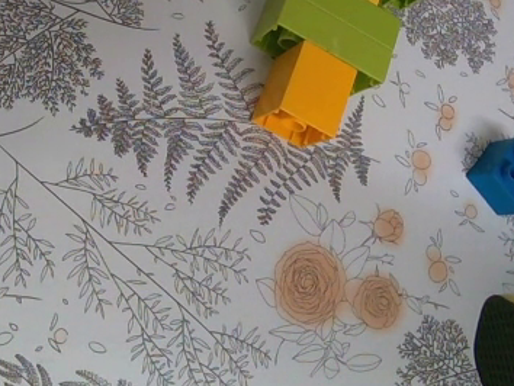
Q: In gripper-forward terms, how far away is the blue brick at pixel column 508, row 174 from the tips? Tell me briefly.
A: About 196 mm, forward only.
Q: Should the jaws be shifted right to match up with the blue brick at pixel column 508, row 174? Return a boolean.
A: True
